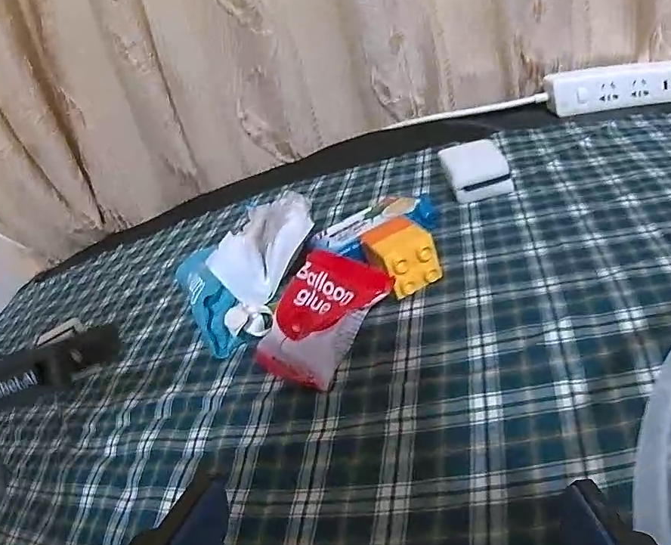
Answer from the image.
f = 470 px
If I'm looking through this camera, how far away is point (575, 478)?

~14.5 centimetres

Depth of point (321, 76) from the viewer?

~51.1 centimetres

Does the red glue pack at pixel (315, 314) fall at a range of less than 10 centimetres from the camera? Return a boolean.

false

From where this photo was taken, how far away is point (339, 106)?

~53.3 centimetres

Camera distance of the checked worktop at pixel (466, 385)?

~20.2 centimetres

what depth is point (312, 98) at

~53.1 centimetres

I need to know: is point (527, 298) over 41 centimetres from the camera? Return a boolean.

false

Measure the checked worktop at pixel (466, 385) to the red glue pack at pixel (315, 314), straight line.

~9.1 centimetres

